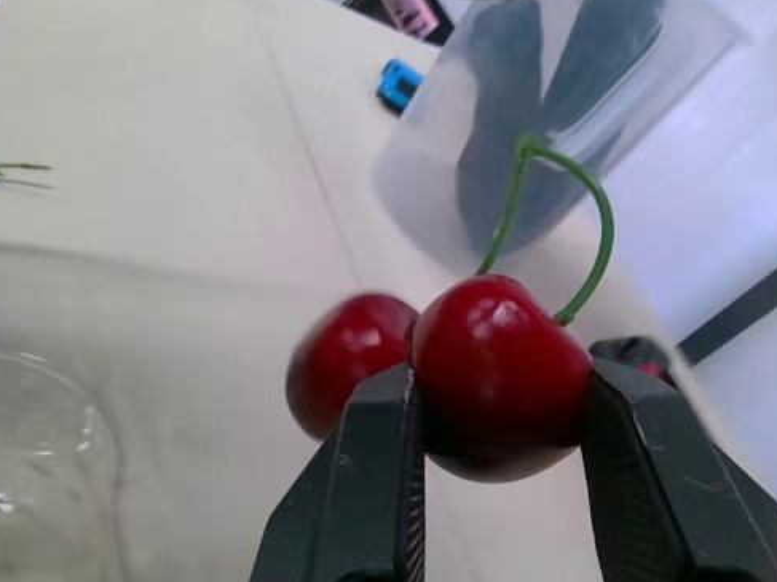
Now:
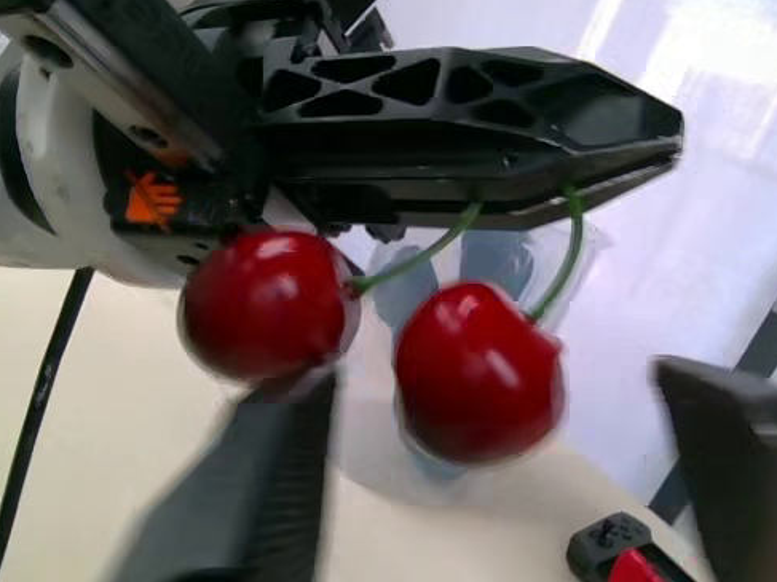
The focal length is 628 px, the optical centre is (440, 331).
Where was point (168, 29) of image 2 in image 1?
moved
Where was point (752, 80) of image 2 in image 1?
out of view
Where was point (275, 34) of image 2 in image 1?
out of view
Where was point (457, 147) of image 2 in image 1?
moved
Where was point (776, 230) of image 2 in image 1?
out of view
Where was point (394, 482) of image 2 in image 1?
[438, 240]
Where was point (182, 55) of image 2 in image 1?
moved
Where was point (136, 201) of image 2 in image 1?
moved
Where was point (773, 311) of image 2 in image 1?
out of view
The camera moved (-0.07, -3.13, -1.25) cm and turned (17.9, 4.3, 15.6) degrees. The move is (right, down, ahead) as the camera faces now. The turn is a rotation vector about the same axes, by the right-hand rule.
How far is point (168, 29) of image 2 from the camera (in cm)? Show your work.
In image 1: it moved, so can't triangulate
Depth ~ 9.6 cm
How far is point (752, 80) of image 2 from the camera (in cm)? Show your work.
In image 1: out of view, so can't triangulate
Depth ~ 74.5 cm
